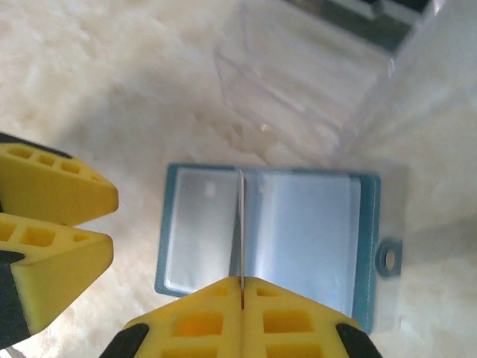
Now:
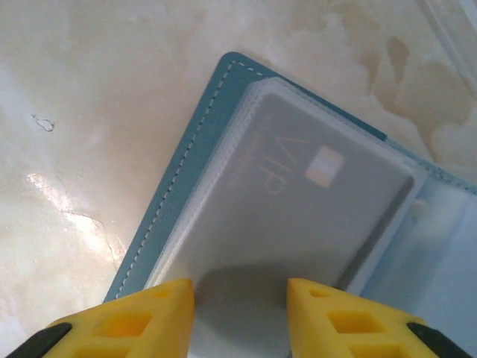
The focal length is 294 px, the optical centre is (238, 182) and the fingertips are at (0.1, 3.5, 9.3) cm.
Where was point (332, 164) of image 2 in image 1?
[212, 187]
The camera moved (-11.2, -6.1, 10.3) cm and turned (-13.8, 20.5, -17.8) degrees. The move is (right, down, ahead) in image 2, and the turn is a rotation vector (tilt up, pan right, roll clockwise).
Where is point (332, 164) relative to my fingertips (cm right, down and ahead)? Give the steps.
In image 1: (212, 187)
Lens distortion: small
Without the rotation = (212, 187) rotated by (13.8, -20.5, 17.8) degrees = (108, 85)
Disparity in x = 108 - 332 = -224 px
Pixels from centre = 108 - 238 = -130 px
Depth = (focal length * move right - pixels from centre * move ahead) / disparity = (294 * (-11.2) - (-130) * 10.3) / (-224) = (-3292.8 - (-1339)) / (-224) = -1953.8 / (-224) = 8.7 cm
Right of the camera = (x - centre x) * depth / focal length = (332 - 238) * 8.7 / 294 = 2.8 cm
Down from the camera = (y - centre y) * depth / focal length = (164 - 182) * 8.7 / 294 = -0.5 cm
Offset = (right, down, depth) - fingertips = (2.8, -0.5, 8.7) - (0.1, 3.5, 9.3) = (2.7, -4.0, -0.6) cm
Would closing now pinch that exact spot? no
